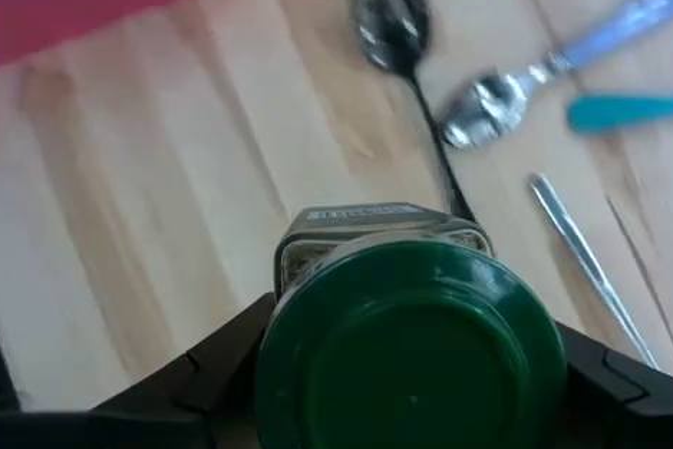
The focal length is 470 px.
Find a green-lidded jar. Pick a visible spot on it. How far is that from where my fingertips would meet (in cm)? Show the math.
Where the fingertips would meet: pixel (391, 318), depth ≈ 10.9 cm
Green-lidded jar: pixel (411, 365), depth ≈ 6.8 cm
Ahead = object depth - fingertip depth = 6.8 - 10.9 = -4.1 cm
Right of the fingertips ≈ -0.1 cm
Down from the fingertips ≈ 0.0 cm
Straight-line distance = √(ahead² + right² + down²) = √((-4.1)² + (-0.1)² + 0.0²) = 4.1 cm
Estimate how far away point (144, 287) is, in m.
0.272
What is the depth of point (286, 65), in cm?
27.9
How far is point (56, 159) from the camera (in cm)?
27.8
